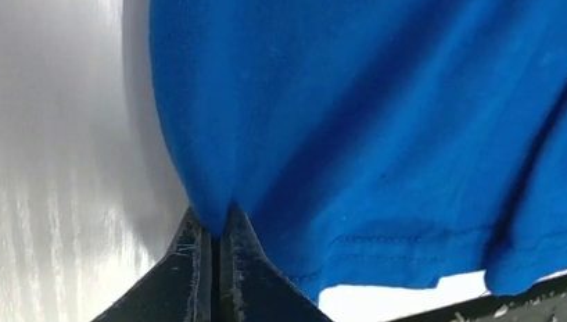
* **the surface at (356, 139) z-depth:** 151 mm
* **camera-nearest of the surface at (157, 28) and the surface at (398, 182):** The surface at (157, 28)
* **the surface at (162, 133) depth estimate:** 129 mm
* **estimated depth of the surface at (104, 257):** 144 mm
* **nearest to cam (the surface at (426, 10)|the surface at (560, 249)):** The surface at (426, 10)
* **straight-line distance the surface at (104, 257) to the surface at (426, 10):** 96 mm
